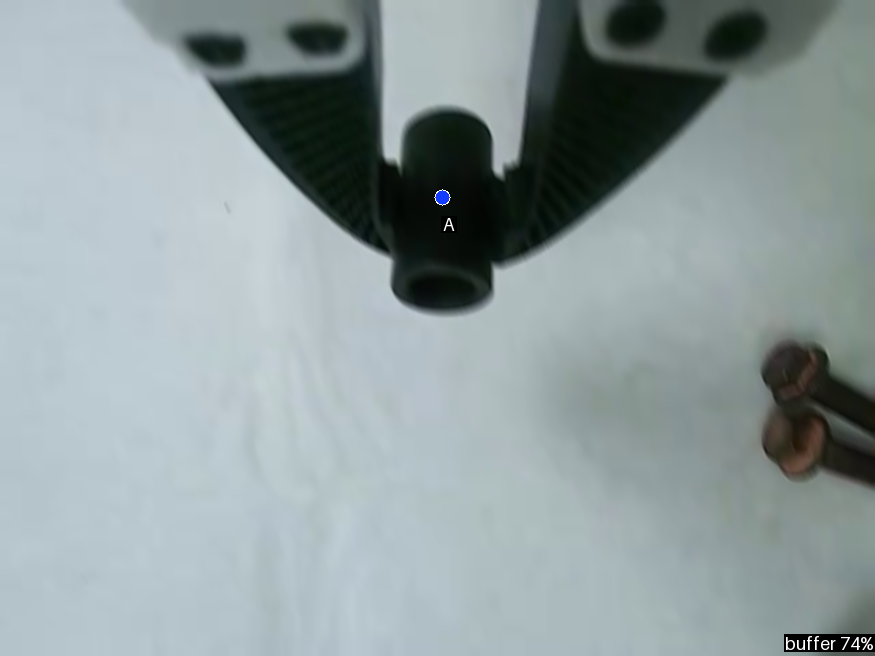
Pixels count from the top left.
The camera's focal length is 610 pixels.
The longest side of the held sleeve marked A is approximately 4.3 centimetres.
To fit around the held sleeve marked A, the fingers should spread 2.0 centimetres.
